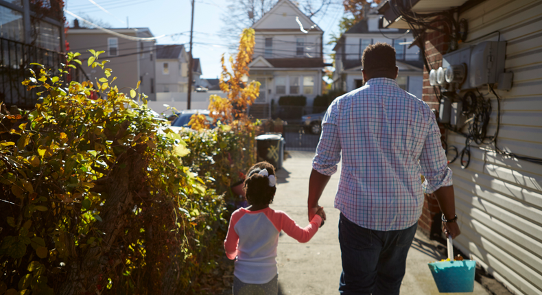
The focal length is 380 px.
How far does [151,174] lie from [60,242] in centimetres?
75

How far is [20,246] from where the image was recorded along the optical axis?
1514 mm

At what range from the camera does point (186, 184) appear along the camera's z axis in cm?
263

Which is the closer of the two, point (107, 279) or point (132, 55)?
point (107, 279)

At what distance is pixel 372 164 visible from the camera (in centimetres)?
222

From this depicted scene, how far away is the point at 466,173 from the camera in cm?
437

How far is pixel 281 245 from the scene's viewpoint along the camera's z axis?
4.82 meters

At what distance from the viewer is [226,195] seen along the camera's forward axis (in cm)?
504

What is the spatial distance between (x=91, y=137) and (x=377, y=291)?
1.98 metres

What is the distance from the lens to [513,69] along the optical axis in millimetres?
3516

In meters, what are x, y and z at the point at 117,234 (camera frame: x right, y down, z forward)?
(-0.83, 0.47, 2.05)

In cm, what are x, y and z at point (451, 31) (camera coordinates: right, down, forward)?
(218, -141, 461)

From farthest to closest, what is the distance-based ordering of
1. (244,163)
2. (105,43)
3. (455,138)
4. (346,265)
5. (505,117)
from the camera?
(105,43) → (244,163) → (455,138) → (505,117) → (346,265)

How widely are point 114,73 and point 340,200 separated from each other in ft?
92.9

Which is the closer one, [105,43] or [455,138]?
[455,138]

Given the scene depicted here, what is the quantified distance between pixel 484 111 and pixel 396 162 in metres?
2.26

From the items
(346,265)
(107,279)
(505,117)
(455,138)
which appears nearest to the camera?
(107,279)

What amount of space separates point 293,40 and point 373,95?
96.6 ft

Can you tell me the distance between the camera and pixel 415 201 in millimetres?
2262

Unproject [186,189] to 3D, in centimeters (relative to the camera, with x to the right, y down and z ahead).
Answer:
(-59, 30, 269)

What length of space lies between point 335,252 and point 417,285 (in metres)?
1.05

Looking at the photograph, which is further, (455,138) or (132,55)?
(132,55)

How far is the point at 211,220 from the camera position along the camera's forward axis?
3.75 m
